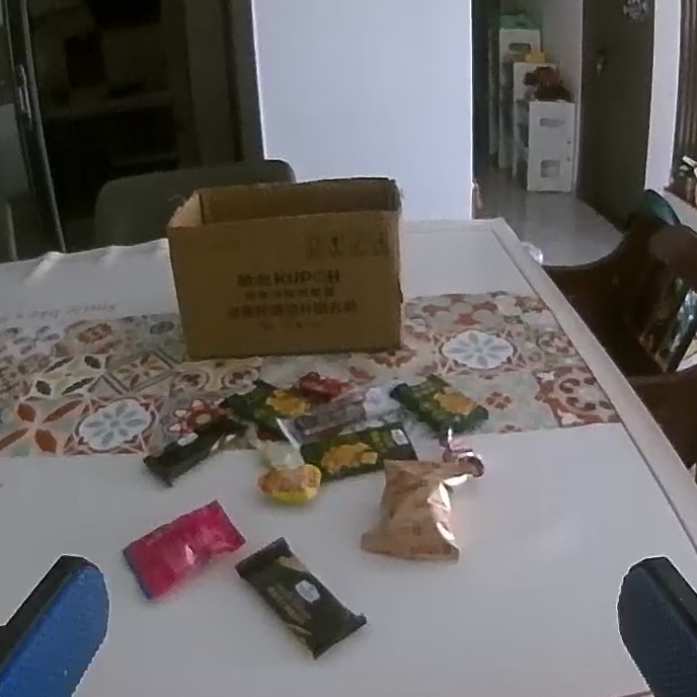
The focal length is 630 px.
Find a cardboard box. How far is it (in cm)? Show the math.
Position in the image: (279, 269)
Edges: (173, 274), (399, 262)
Size in pixels = √((399 - 173)² + (274 - 262)²) = 226 px
Real size ≈ 22.5 cm
Depth = focal length · real size / size in pixels = 630 · 22.5 / 226 = 62.7 cm
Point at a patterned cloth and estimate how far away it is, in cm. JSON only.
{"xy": [81, 388], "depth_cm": 61.9}
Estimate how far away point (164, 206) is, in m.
1.02
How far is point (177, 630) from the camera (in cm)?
36.2
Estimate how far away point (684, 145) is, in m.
2.40
